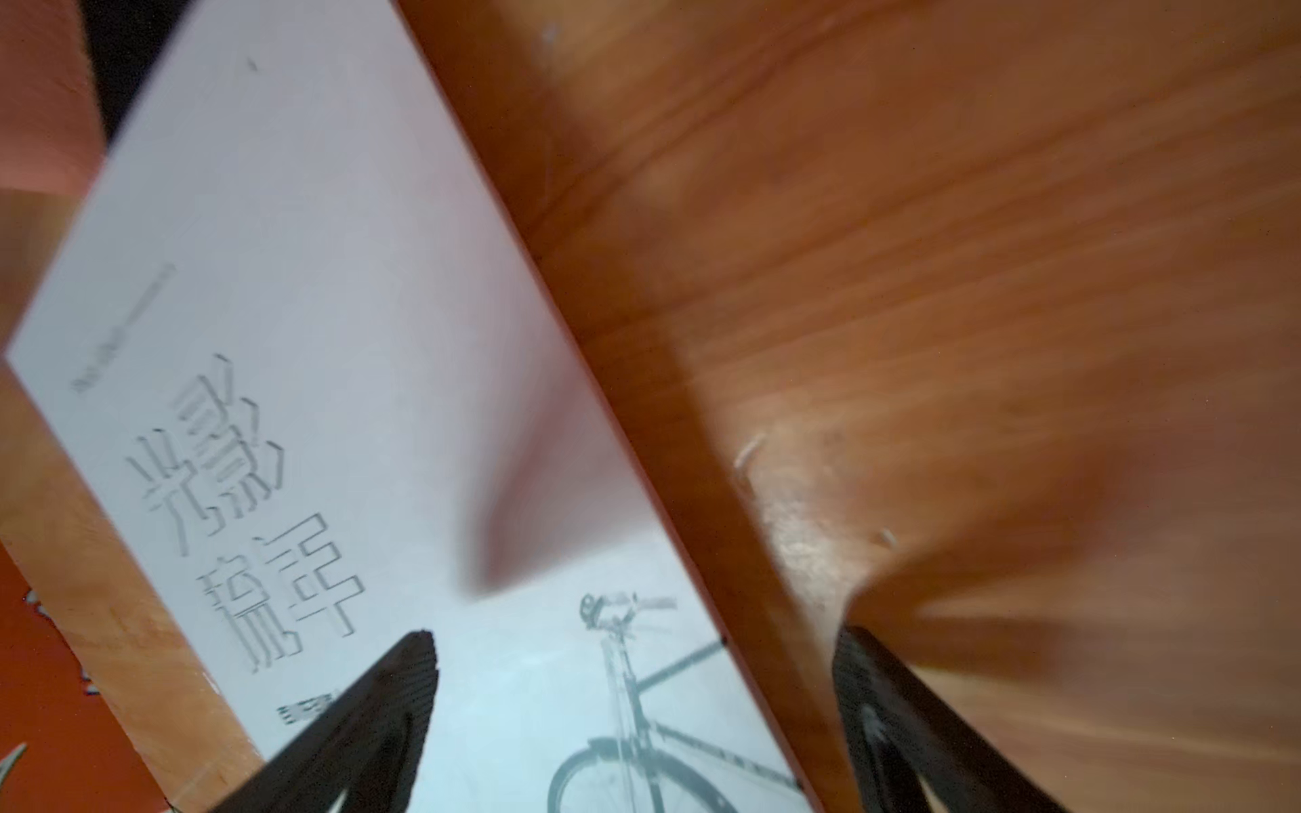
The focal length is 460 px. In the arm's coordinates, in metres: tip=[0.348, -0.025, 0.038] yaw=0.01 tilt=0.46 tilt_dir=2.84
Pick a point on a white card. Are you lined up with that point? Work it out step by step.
White card: pixel (295, 360)
Going straight down, the gripper lands at: (667, 610)
Error right in the image: about -0.098 m
Error up in the image: about 0.050 m
Image right, in the arm's axes = (cos(yaw), sin(yaw)) = (cos(0.01), sin(0.01)) = (1.000, 0.010)
Image up, in the arm's axes = (-sin(yaw), cos(yaw)) = (-0.010, 1.000)
Move = error right * image right + error up * image up = -0.098 * (1.000, 0.010) + 0.050 * (-0.010, 1.000) = (-0.099, 0.049) m
Target = tip + move = (0.348, -0.025) + (-0.099, 0.049) = (0.249, 0.024) m
Length of the move = sqrt((-0.099)^2 + 0.049^2) = 0.110 m
Lined up (within 0.02 m)? 0.110 >= 0.02, so no
